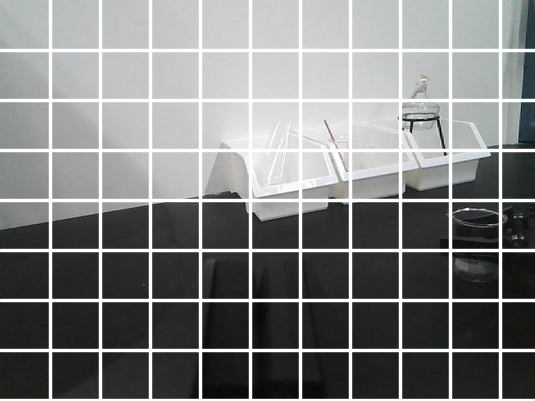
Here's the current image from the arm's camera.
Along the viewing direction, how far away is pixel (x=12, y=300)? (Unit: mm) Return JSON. {"estimate_mm": 523}
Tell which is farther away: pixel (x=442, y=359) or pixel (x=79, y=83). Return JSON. {"estimate": "pixel (x=79, y=83)"}
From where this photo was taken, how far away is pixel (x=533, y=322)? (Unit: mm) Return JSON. {"estimate_mm": 397}
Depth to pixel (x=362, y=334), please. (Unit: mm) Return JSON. {"estimate_mm": 404}
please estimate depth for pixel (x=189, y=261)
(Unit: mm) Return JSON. {"estimate_mm": 586}
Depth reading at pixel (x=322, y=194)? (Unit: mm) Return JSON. {"estimate_mm": 725}
